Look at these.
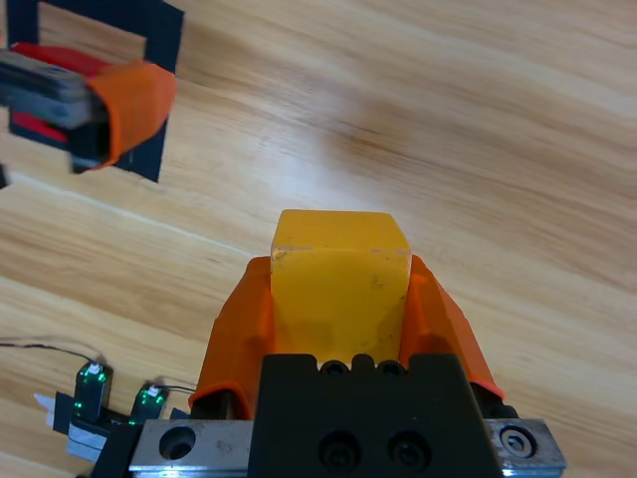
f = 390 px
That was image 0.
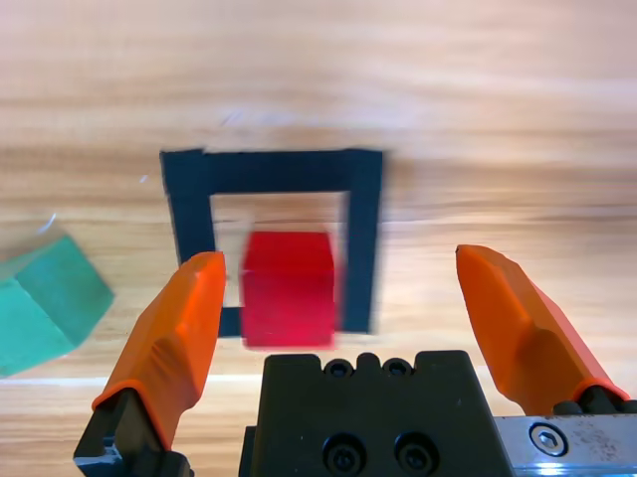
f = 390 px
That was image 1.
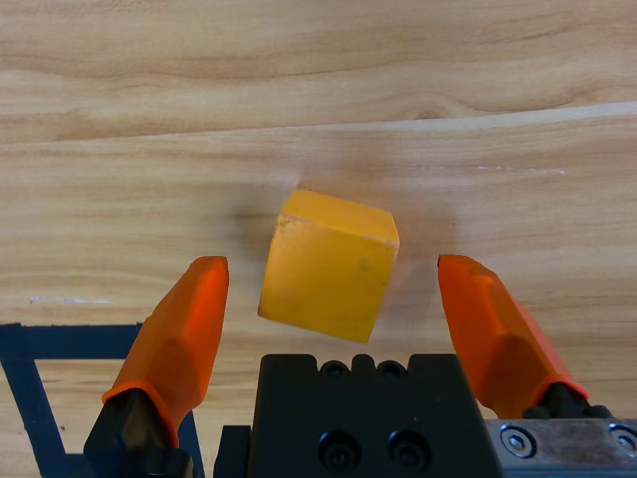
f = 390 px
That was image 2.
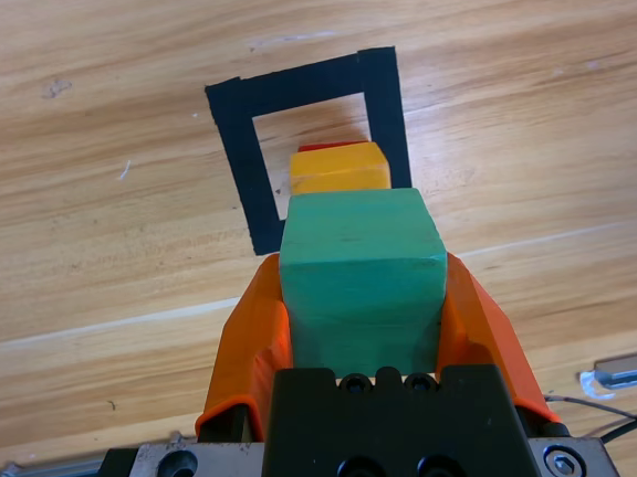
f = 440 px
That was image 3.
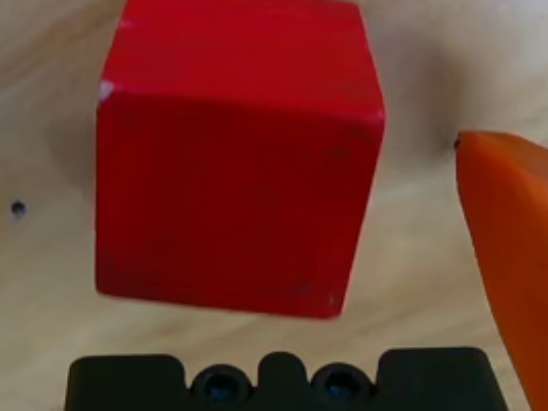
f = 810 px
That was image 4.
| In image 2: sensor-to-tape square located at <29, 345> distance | 19.8 centimetres |
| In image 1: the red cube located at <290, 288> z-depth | 15.9 centimetres |
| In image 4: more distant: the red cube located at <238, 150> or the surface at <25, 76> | The surface at <25, 76> |
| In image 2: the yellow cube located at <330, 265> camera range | 12.7 centimetres |
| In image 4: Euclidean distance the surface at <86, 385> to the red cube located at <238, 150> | 4.3 centimetres |
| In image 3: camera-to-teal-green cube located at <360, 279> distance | 11.8 centimetres |
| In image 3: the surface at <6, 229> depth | 26.4 centimetres |
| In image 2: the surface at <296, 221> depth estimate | 12.4 centimetres |
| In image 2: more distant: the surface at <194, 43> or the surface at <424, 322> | The surface at <424, 322> |
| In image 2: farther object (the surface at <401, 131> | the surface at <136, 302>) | The surface at <136, 302> |
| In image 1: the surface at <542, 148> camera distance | 18.1 centimetres |
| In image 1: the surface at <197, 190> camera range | 18.2 centimetres |
